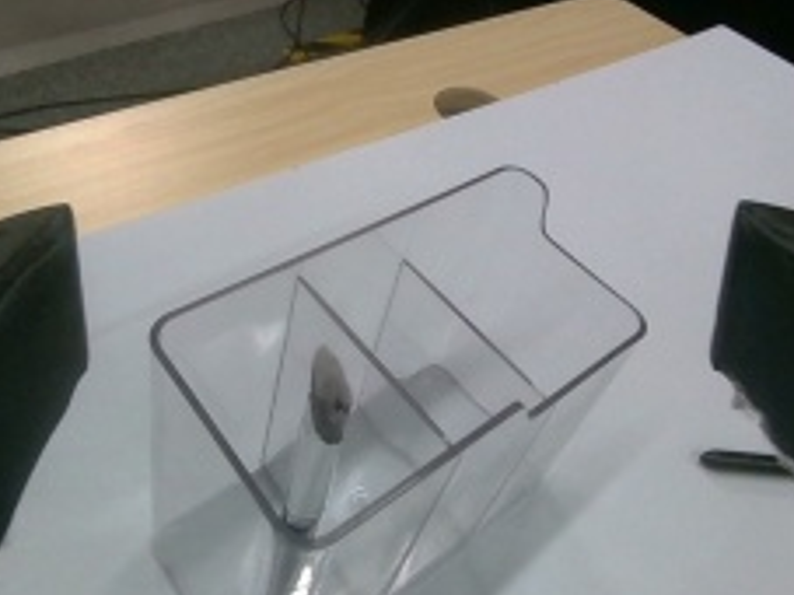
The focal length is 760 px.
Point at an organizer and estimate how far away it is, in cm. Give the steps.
Location: (473, 334)
Endpoints: (156, 512), (630, 304)
Span in the image = sqrt((630 - 156)^2 + (512 - 304)^2) = 518 px
Physical span: about 14.3 cm
Distance = focal length * physical span / span in the image = 760 * 14.3 / 518 = 21.0 cm
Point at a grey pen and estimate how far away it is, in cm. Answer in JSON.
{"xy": [330, 397], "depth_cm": 10.9}
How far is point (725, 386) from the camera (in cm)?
31.2
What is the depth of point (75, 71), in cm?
159.1
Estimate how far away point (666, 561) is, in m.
0.251
